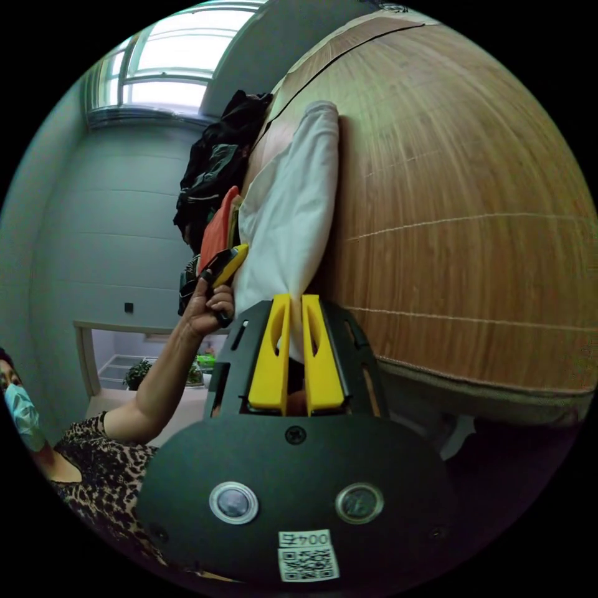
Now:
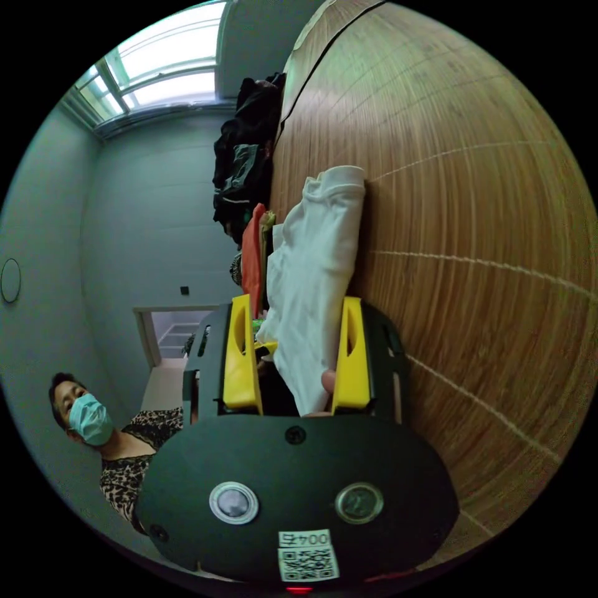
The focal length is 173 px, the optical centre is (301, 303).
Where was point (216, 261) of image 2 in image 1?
[166, 278]
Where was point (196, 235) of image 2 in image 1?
[149, 248]
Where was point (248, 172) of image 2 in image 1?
[223, 167]
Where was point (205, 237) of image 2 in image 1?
[158, 250]
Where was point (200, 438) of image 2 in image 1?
on the gripper
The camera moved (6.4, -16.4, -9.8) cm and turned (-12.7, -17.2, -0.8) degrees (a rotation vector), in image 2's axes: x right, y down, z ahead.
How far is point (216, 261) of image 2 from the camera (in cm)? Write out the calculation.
In image 1: (166, 278)
Lens distortion: too large to triangulate
Depth by eye ≈ 193.8 cm
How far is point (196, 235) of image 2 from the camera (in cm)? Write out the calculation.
In image 1: (149, 248)
Lens distortion: too large to triangulate
Depth by eye ≈ 179.6 cm
